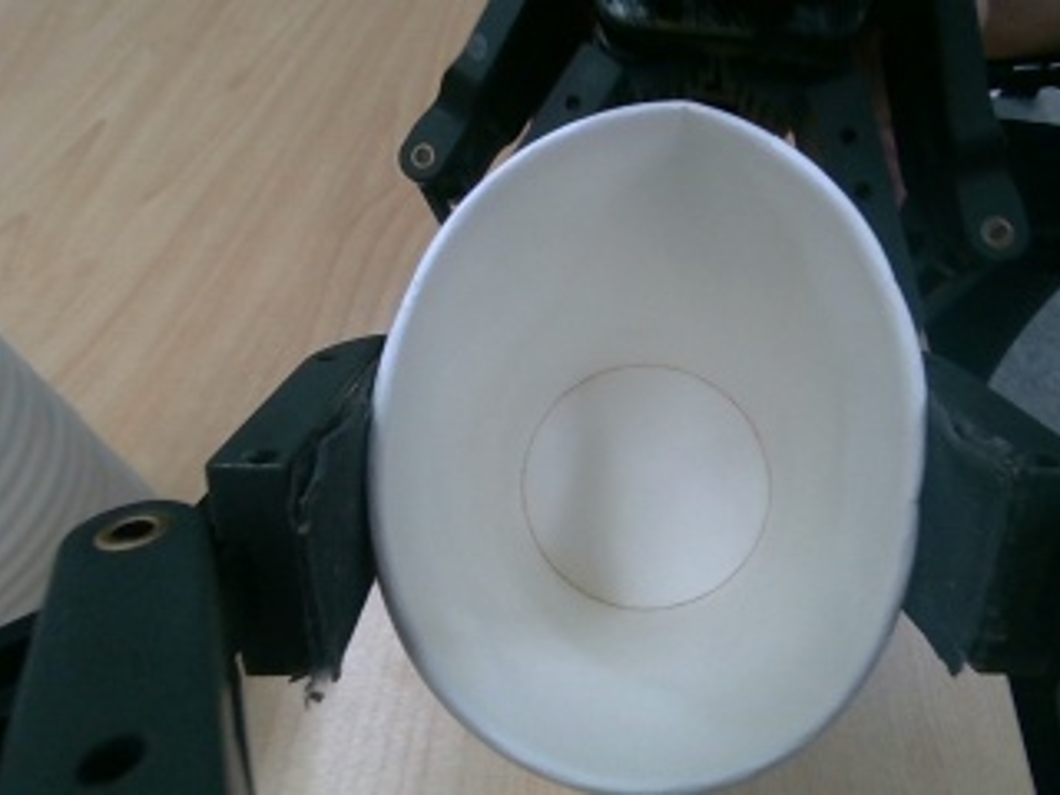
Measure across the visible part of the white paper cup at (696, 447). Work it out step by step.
True size: about 6.4 cm
Edges: (375, 447), (922, 447)
Apparent size = 922 - 375 = 547 px
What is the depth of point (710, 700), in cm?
8.7
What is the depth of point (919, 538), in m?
0.082
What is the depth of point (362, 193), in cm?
32.3
